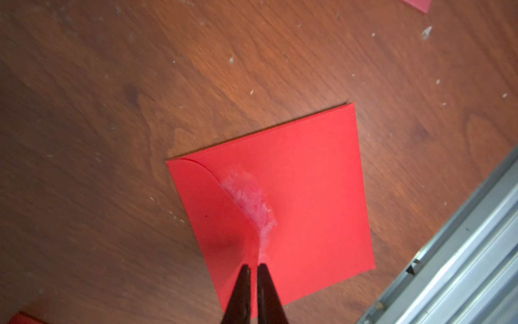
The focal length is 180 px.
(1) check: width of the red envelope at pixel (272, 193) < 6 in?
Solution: Yes.
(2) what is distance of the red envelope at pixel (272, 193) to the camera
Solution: 11.0 cm or so.
